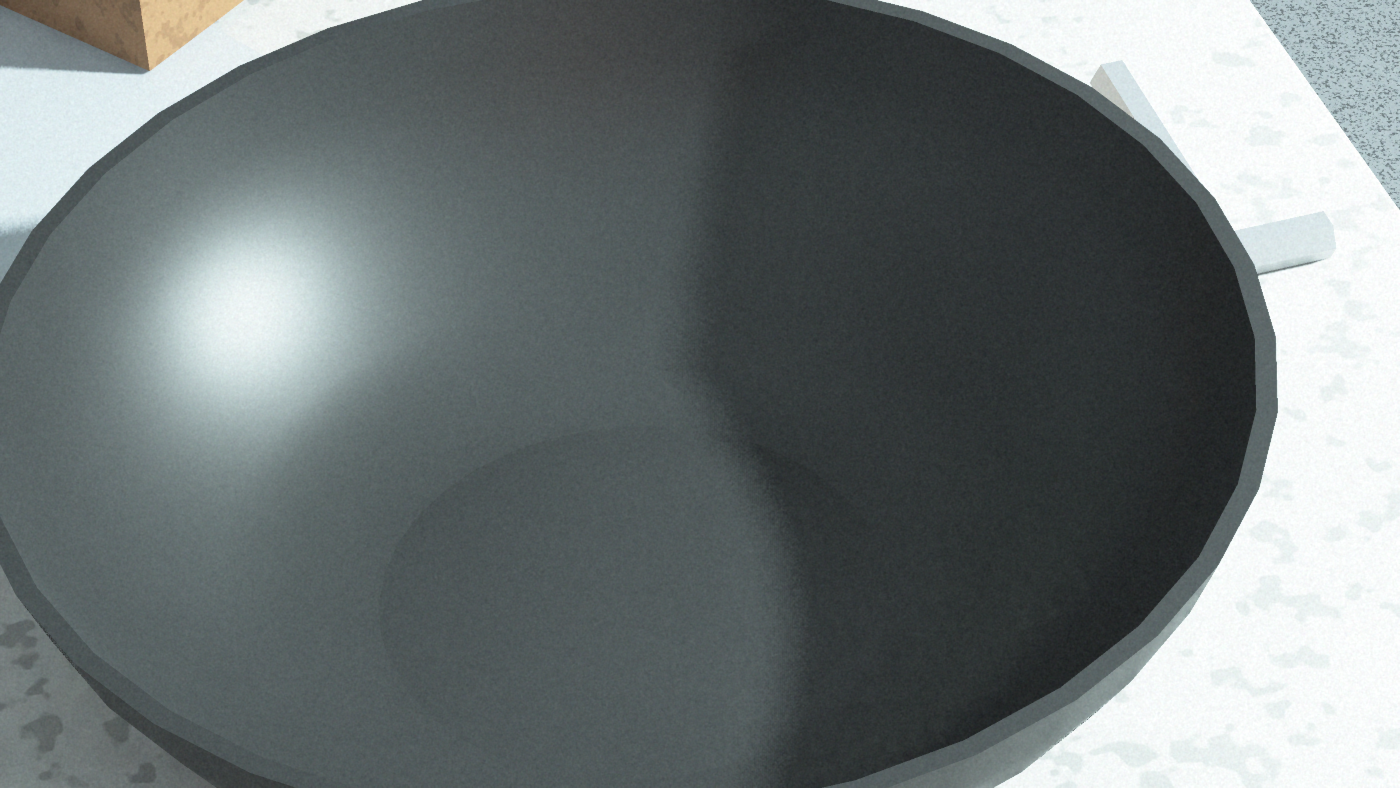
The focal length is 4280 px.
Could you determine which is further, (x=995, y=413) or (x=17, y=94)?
(x=17, y=94)

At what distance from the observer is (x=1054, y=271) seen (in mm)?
650

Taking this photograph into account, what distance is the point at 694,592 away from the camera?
0.635 metres

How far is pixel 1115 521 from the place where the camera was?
620 mm

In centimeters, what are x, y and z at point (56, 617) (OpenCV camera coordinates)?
(-8.5, 3.0, 56.7)

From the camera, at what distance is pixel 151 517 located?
628 millimetres

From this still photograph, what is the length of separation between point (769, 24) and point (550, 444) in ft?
0.245

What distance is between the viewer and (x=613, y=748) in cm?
61.1

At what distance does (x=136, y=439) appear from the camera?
2.080 ft

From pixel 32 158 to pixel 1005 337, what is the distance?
17.8 centimetres

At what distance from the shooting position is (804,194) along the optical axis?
0.673 metres

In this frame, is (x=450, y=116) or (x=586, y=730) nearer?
(x=586, y=730)

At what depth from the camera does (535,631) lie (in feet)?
2.066

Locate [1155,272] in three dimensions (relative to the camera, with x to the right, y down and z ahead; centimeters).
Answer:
(6.8, -1.8, 63.4)

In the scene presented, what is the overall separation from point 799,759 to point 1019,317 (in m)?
0.086

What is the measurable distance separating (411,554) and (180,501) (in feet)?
0.117

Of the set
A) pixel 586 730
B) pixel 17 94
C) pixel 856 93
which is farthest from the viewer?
pixel 17 94

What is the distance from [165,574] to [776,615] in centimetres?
9.0

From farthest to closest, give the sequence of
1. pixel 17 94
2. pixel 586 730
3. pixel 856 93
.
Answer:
pixel 17 94 > pixel 856 93 > pixel 586 730

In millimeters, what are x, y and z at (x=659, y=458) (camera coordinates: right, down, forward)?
(-6, 10, 658)

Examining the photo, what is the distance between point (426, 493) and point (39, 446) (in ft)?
0.218

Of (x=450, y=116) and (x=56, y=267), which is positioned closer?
(x=56, y=267)

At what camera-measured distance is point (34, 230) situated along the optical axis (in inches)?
24.78
